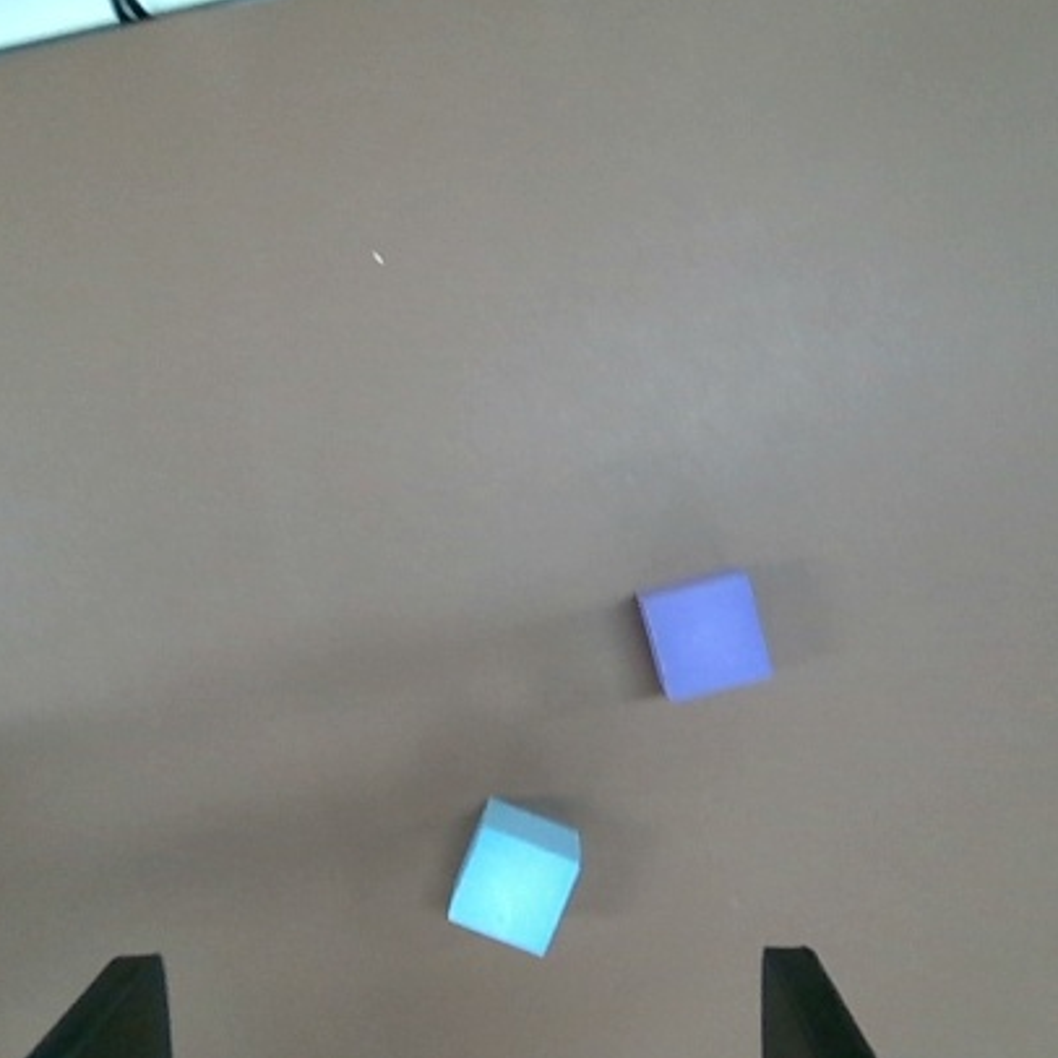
**Question:** To pick up the stray light blue cube at pixel 522,858, how wide is it across?
**Answer:** 6.2 cm

**Question:** Camera-to-stray light blue cube at pixel 522,858 range?
**Answer:** 57.3 cm

